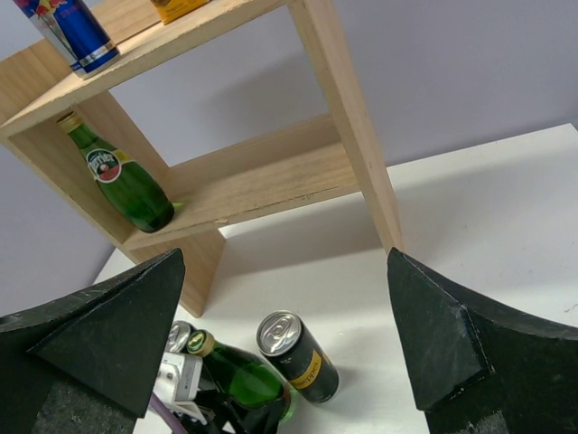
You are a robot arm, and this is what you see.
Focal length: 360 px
tool tip to the dark can @ (285, 341) along axis: 5.9 cm
left or right the green Perrier bottle @ (123, 181): left
end effector to the green Perrier bottle @ (123, 181) axial: 25.4 cm
